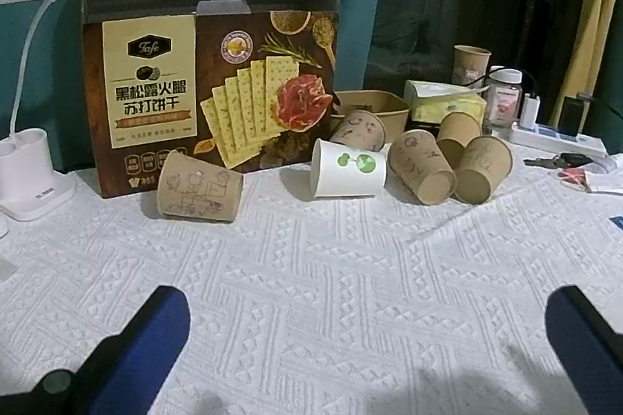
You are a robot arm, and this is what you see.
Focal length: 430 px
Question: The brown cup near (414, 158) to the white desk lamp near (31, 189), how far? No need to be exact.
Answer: About 486 mm.

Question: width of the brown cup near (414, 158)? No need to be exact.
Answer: 60 mm or so.

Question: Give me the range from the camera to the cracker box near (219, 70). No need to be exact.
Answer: The depth is 473 mm.

